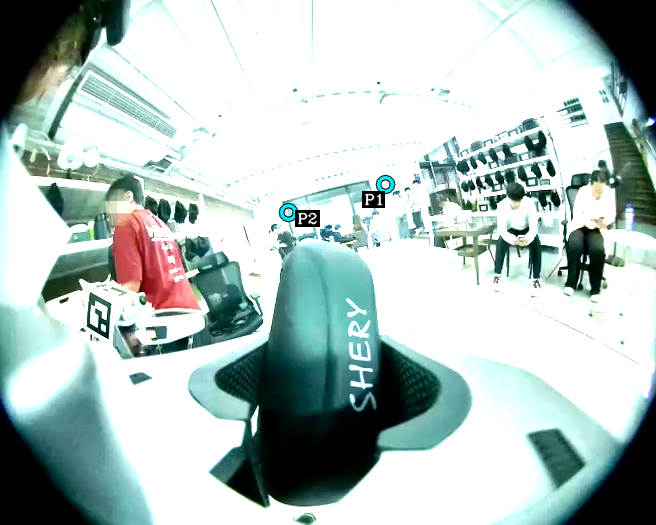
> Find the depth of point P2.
517 cm.
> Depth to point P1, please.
515 cm.
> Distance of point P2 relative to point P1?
368 cm.
